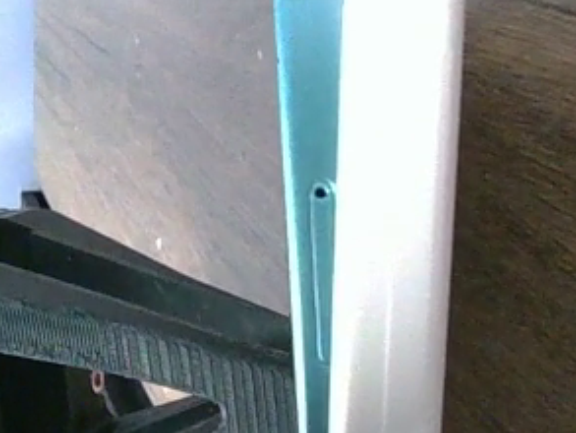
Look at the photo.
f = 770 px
What's the range from the camera to the surface at (390,412)?
It's roughly 2.9 inches from the lens.
Work out how far the surface at (140,156) is from the camera's viewpoint.
I'd say 12.1 inches.
What's the camera depth reading for the surface at (195,199)?
The depth is 9.9 inches.
